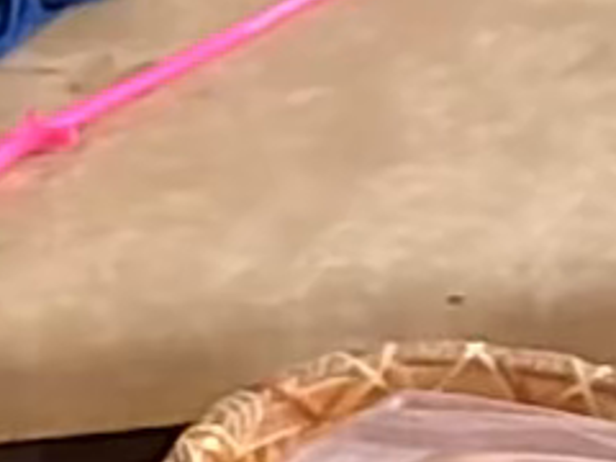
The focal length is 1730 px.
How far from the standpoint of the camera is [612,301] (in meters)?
0.710

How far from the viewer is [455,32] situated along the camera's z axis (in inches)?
34.58

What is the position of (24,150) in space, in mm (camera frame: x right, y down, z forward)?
(-135, -38, 819)

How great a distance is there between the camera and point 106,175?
2.637 feet

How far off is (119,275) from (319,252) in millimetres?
87

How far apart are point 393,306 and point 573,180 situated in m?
0.106

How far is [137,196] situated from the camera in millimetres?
792

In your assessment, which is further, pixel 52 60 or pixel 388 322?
pixel 52 60

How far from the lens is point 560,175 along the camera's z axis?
767mm

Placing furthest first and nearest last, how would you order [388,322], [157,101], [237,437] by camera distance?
[157,101]
[388,322]
[237,437]

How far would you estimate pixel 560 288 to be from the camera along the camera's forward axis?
0.713 metres

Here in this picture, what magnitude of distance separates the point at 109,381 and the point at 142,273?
0.164 ft

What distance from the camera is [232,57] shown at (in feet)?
2.889

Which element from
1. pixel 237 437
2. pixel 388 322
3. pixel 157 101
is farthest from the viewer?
pixel 157 101

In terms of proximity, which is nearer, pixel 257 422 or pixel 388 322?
pixel 257 422

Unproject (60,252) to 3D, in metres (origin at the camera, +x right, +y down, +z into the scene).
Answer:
(-0.109, 0.010, 0.758)

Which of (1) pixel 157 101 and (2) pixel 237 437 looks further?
(1) pixel 157 101

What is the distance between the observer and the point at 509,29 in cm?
87.7

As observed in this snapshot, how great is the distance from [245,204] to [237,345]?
8.4 cm

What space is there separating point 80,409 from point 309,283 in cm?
11.0

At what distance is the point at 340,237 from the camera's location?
0.742m

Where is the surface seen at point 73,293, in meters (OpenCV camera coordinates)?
(-0.100, 0.027, 0.736)

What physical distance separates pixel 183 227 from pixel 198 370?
0.253ft
